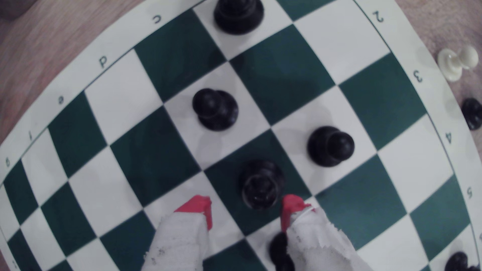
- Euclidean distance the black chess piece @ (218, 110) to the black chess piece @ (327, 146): 0.04 m
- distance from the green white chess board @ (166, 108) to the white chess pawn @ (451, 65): 0.15 m
